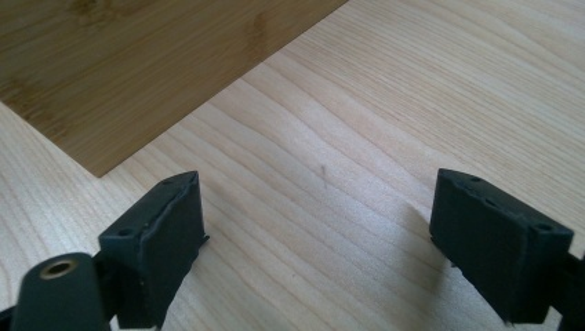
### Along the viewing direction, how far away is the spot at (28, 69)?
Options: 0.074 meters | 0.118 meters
0.074 meters

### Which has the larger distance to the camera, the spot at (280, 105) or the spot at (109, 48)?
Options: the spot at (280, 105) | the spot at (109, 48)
the spot at (280, 105)

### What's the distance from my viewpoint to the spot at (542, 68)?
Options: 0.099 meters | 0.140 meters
0.140 meters

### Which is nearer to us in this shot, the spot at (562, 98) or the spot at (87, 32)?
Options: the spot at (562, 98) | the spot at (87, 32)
the spot at (87, 32)

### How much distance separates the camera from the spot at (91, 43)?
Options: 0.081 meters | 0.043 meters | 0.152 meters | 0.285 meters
0.081 meters

